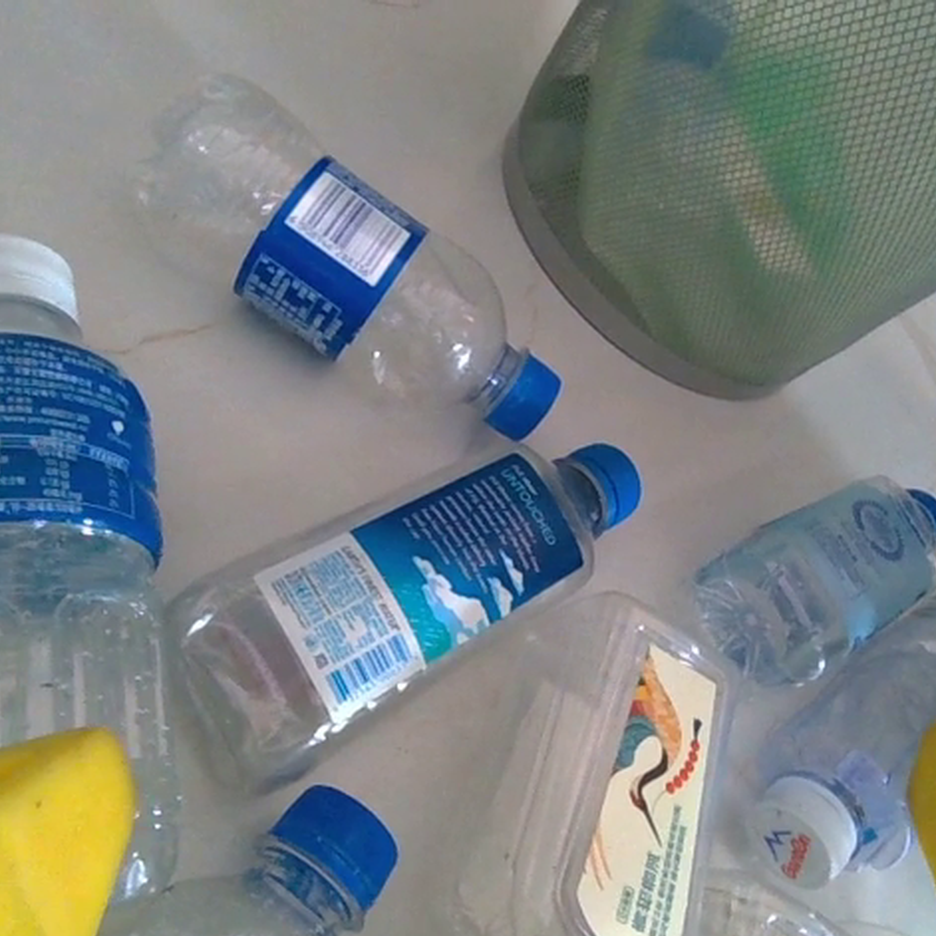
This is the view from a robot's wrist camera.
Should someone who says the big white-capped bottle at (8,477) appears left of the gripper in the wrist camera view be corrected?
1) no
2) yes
1
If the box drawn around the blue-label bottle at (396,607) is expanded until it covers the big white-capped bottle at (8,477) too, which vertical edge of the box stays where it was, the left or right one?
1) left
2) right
2
